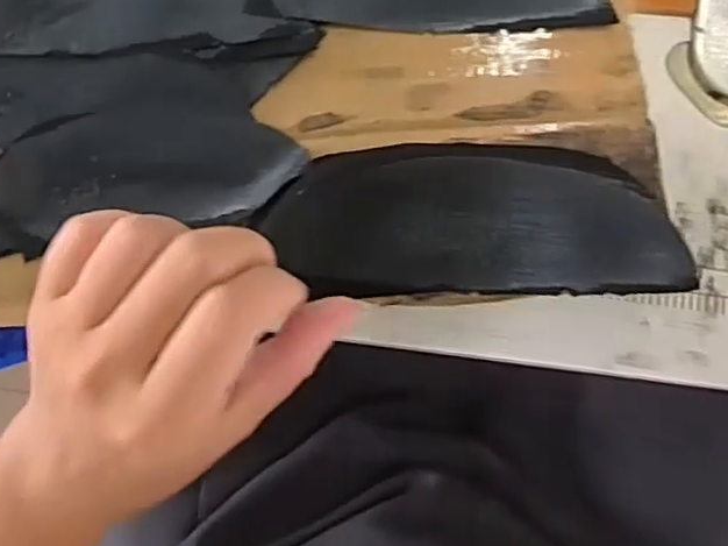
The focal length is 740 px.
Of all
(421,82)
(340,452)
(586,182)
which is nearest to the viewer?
(586,182)

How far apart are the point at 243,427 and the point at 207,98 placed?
136 mm

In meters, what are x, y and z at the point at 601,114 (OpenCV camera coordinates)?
(0.096, -0.065, 0.302)

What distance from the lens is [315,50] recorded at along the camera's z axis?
0.298m

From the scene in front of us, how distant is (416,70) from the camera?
0.983ft

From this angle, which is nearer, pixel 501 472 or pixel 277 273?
pixel 277 273

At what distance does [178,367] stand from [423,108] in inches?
6.15

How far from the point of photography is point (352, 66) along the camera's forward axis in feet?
0.980

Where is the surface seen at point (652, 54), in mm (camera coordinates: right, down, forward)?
(120, -92, 309)

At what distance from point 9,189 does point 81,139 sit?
3.6 centimetres

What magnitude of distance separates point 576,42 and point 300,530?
31.4 cm

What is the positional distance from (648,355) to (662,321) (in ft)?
0.048

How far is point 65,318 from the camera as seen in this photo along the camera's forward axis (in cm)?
21.1

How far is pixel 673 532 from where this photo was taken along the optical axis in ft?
1.527

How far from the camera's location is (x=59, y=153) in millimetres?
296

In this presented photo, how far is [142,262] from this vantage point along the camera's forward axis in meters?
0.206

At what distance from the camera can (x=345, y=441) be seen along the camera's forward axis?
47.4 cm

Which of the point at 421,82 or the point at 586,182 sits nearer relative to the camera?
the point at 586,182

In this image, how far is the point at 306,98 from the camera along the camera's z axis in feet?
0.983

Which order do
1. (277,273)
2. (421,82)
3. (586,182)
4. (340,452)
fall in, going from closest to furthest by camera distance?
(277,273)
(586,182)
(421,82)
(340,452)

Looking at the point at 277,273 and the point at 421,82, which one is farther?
the point at 421,82

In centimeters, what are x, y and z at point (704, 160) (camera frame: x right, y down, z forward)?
(13.9, -4.8, 31.2)

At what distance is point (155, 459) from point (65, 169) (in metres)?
0.143
